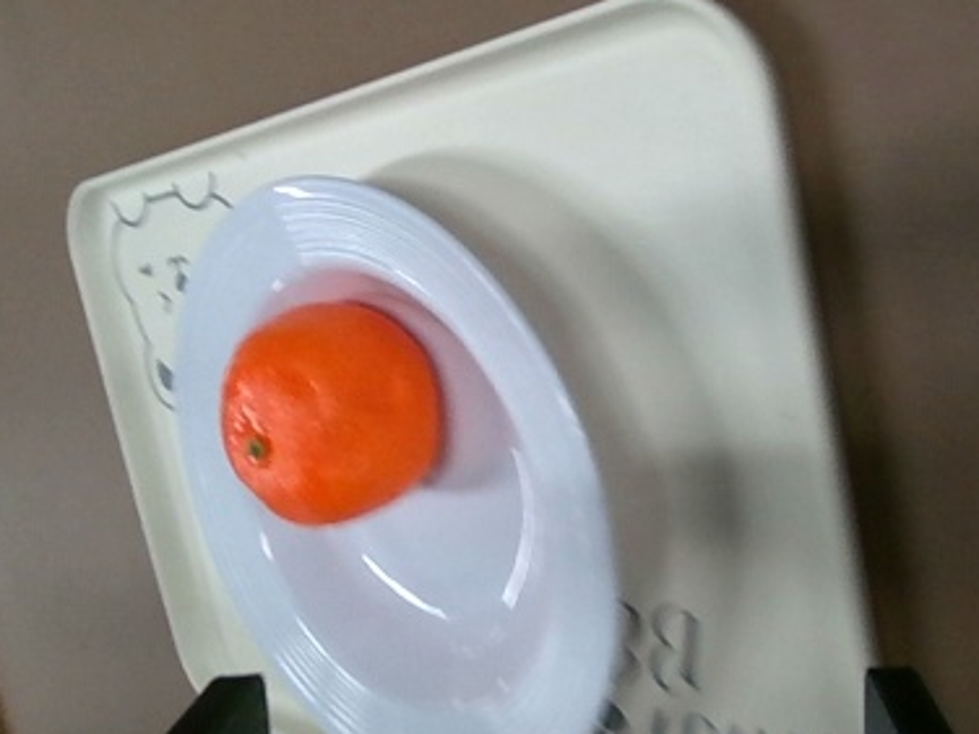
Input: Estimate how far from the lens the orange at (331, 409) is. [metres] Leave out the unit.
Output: 0.307
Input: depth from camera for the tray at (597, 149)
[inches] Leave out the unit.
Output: 11.4
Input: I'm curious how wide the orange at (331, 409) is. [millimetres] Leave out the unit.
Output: 70
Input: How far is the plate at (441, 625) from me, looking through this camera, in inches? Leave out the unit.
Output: 15.1
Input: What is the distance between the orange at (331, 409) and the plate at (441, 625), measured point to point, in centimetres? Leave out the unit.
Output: 11.9
